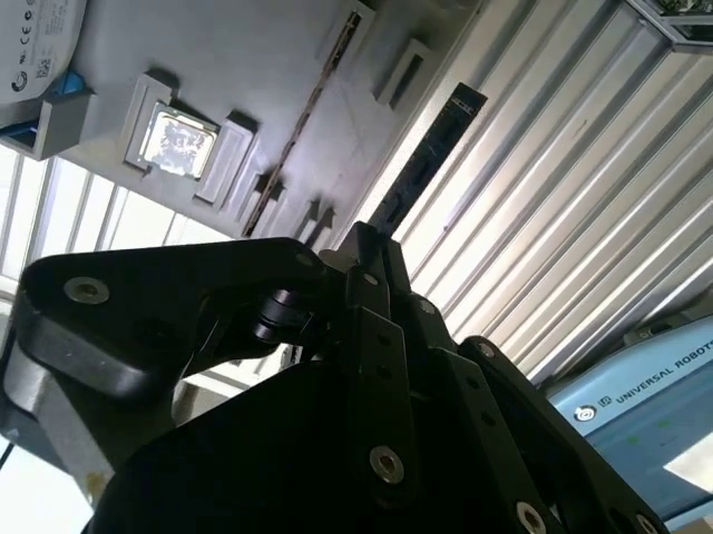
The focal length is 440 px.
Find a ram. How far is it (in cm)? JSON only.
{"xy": [428, 156], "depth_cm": 14.1}
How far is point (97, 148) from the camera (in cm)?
25.7
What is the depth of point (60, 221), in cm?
28.9
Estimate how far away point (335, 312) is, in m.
0.109
